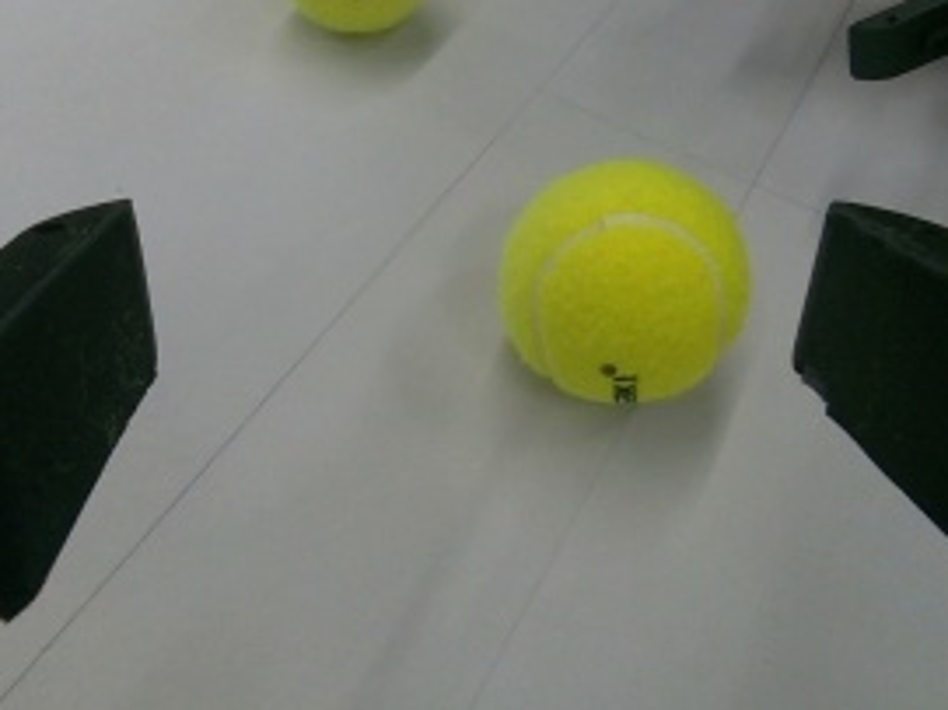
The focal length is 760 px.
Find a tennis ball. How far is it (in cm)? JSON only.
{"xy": [624, 271], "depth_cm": 18.1}
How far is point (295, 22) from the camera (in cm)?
33.2
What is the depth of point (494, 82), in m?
0.314
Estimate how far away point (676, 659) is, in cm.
18.2
